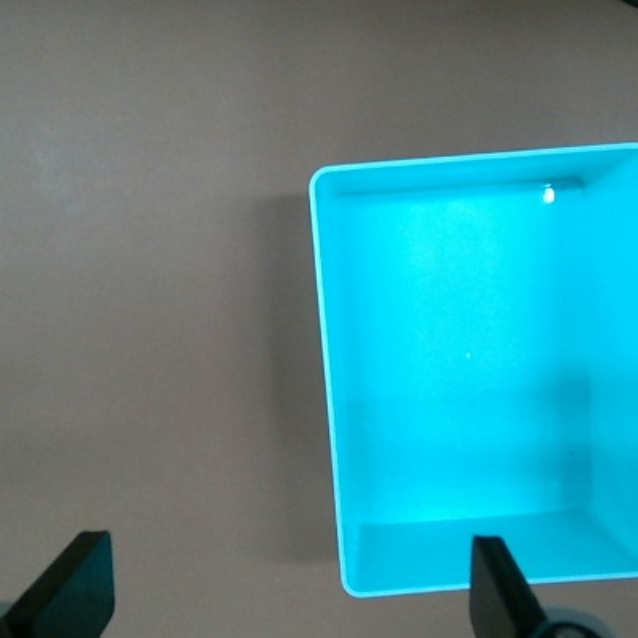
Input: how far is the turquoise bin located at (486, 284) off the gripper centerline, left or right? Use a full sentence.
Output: Seen from the wrist camera, the turquoise bin is offset from the fingertips by 0.142 m right.
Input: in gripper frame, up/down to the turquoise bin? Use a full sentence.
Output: In the tool frame, the up-or-down offset from the tool line to the turquoise bin is 0.054 m up.
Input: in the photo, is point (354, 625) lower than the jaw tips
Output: Yes.
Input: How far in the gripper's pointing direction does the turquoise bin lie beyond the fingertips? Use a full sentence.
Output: The axial distance from the jaws to the turquoise bin is 0.370 m.
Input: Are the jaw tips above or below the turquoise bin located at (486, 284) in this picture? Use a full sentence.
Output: The jaw tips appear below the turquoise bin located at (486, 284) in the picture.
